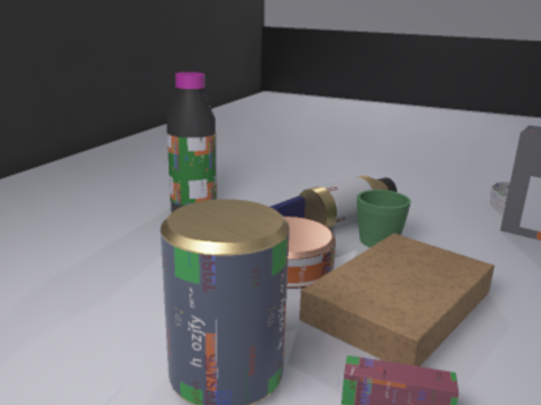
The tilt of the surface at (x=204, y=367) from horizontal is 90 deg.
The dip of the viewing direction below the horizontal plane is 21 deg.
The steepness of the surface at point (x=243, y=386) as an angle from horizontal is 90 deg.
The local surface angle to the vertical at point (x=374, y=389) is 0 deg.
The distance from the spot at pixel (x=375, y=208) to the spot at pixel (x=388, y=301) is 14 centimetres.
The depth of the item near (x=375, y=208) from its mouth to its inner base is 4 centimetres.
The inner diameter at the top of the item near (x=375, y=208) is 5 centimetres.
